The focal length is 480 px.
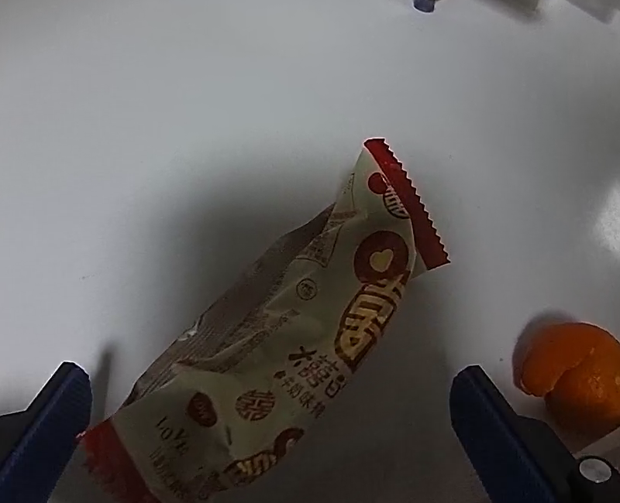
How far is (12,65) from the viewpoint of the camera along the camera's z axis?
0.189m

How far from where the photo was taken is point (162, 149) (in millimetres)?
167

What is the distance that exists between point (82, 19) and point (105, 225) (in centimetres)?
14.2

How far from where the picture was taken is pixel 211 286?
141 mm

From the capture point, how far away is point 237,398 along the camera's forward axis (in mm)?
100

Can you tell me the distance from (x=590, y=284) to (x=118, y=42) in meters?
0.233

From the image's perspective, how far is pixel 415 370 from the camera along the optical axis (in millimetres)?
134

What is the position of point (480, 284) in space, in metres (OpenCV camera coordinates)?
(0.057, 0.011, 0.152)

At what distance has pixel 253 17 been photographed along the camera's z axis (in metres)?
0.220

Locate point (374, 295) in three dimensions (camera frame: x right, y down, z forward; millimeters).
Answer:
(17, 11, 122)

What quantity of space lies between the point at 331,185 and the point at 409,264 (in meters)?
0.052

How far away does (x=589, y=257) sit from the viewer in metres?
0.164

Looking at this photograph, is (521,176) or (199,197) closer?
(199,197)

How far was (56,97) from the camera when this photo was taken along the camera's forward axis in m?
0.178

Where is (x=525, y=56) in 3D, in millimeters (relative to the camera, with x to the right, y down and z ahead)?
(125, -109, 234)

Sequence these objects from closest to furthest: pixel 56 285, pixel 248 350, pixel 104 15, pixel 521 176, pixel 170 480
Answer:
pixel 170 480 < pixel 248 350 < pixel 56 285 < pixel 521 176 < pixel 104 15

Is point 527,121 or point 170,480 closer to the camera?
point 170,480

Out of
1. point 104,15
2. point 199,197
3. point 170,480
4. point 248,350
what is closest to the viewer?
point 170,480

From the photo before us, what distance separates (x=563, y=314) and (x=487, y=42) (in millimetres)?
163

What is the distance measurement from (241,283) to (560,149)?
157 mm

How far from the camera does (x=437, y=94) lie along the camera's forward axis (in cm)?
20.1

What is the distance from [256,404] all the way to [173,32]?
18.5 cm

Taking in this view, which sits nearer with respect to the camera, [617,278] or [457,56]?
[617,278]
